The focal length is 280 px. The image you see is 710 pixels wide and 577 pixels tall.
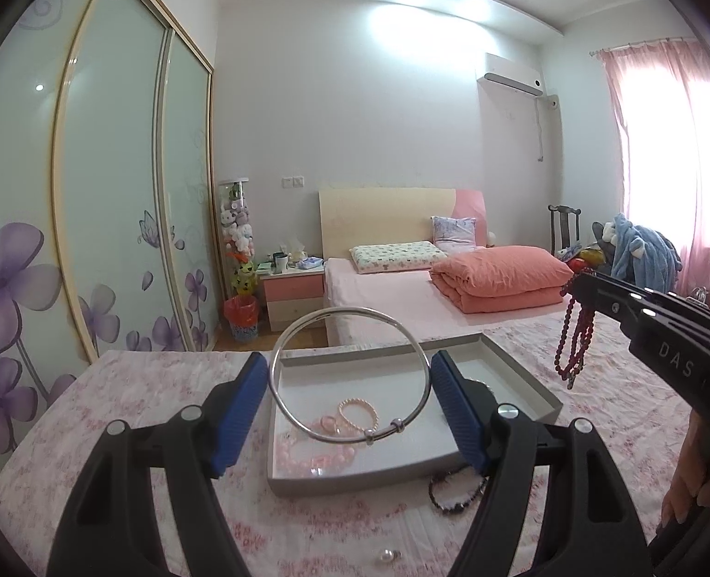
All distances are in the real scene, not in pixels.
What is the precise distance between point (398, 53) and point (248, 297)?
2.503 meters

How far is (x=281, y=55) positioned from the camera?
1749 millimetres

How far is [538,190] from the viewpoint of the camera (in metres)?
2.458

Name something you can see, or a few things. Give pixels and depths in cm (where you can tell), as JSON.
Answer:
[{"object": "loose pearl", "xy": [386, 558]}, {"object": "pink bed", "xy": [398, 298], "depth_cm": 148.8}, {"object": "nightstand", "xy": [291, 289], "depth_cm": 202.4}, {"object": "folded orange quilt", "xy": [499, 278], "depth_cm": 121.1}, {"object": "silver bangle", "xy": [301, 326]}, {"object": "dark bead bracelet", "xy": [458, 492]}]

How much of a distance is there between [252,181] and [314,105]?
2.665 feet

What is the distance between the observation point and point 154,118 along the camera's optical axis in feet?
3.426

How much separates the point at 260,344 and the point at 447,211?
1867 millimetres

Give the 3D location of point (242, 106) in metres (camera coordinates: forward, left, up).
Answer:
(1.853, 0.925, 1.497)

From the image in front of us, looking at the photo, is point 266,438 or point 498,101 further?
point 498,101

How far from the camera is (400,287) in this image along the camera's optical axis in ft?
5.381

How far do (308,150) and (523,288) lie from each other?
1.838m

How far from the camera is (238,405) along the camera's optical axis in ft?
0.271

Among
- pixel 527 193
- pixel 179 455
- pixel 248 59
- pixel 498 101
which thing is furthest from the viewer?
pixel 527 193

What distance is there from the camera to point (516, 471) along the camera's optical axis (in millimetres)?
50

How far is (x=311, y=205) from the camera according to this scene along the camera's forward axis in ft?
7.246

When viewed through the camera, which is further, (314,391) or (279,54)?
(279,54)

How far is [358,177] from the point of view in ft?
7.195

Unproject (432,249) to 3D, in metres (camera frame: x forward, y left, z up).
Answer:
(2.095, -0.590, 0.300)
